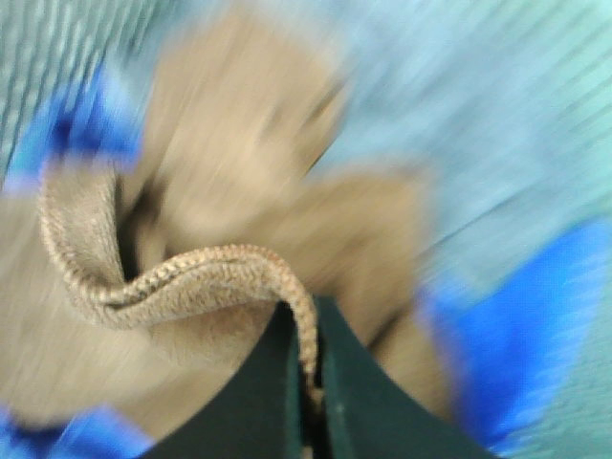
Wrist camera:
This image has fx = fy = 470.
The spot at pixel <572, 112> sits 24 centimetres from the camera.
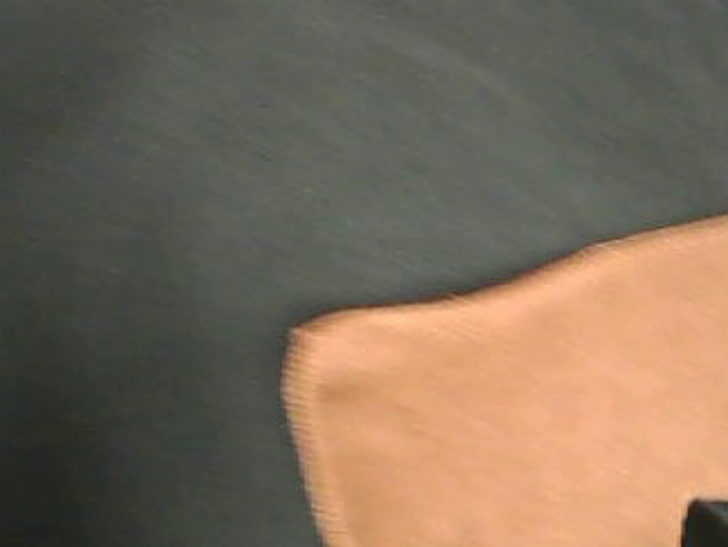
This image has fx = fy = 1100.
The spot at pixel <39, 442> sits 32 centimetres from the camera.
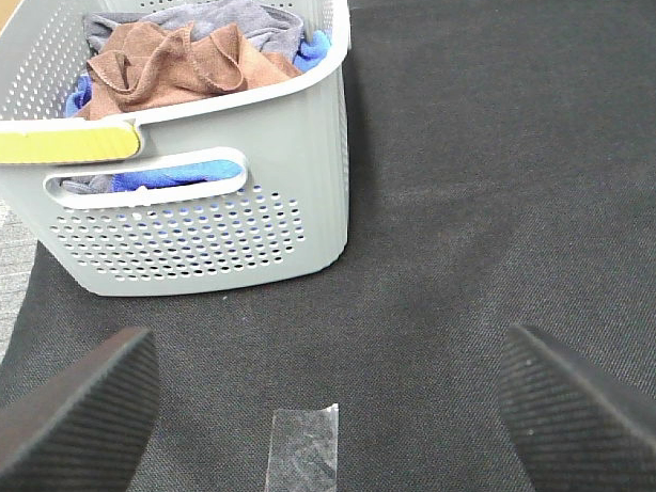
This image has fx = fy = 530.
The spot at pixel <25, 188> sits 32 centimetres from the camera.
